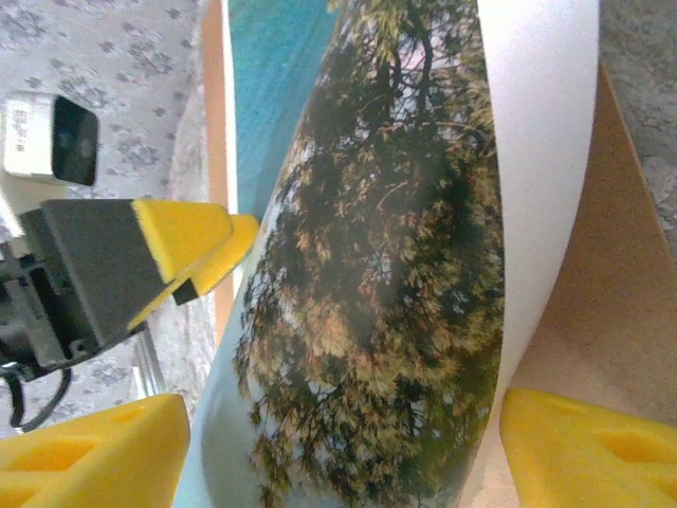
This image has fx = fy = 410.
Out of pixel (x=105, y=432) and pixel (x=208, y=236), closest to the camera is pixel (x=105, y=432).
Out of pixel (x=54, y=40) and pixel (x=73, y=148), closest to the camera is pixel (x=73, y=148).
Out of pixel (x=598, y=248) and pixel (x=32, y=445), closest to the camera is pixel (x=32, y=445).
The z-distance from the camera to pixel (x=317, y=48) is 0.225 m.
